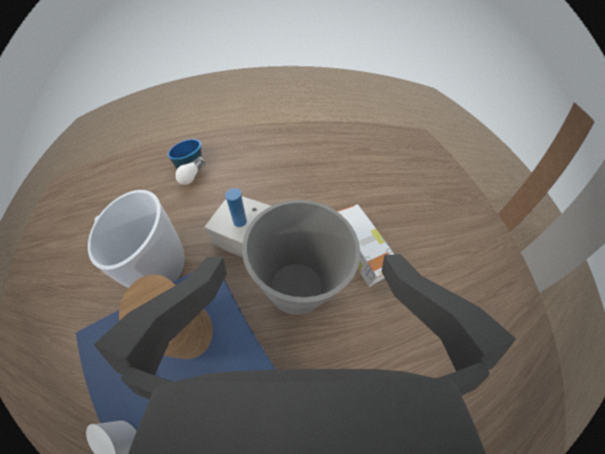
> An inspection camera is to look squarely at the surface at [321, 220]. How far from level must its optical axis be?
8 deg
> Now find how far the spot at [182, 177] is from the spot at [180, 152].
0.095 m
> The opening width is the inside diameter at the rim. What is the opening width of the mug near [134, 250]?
0.083 m
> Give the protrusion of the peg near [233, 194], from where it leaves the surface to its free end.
0.039 m
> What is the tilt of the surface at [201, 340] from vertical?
0 deg
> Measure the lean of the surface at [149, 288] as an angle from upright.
90 deg
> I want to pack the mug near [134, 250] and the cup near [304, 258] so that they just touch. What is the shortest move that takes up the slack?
0.083 m
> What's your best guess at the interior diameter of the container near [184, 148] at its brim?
0.054 m
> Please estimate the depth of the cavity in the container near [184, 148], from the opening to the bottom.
0.023 m
